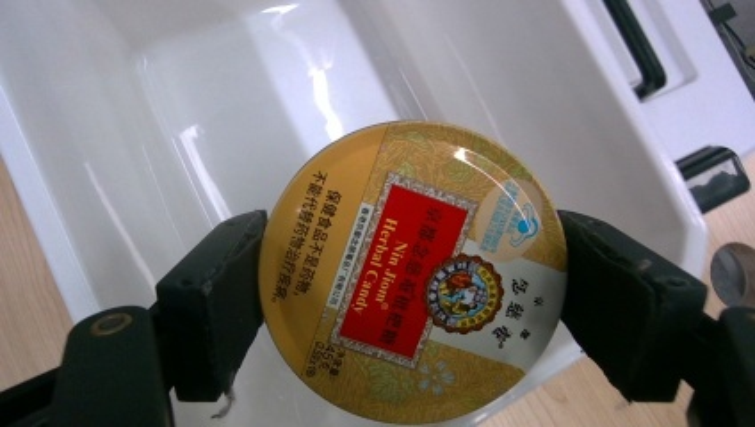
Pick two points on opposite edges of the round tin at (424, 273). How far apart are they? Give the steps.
Real span ≈ 5.8 cm
Edge pixels: (260, 273), (565, 273)
Span in pixels = 565 - 260 = 305 px
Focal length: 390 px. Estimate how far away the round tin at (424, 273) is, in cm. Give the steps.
Depth = focal length × real span / span in pixels = 390 × 5.8 / 305 = 7.4 cm
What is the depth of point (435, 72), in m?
0.259
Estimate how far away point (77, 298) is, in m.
0.093
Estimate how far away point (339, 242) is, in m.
0.072
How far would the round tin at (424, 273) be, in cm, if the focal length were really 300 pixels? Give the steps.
Depth = focal length × real span / span in pixels = 300 × 5.8 / 305 = 5.7 cm
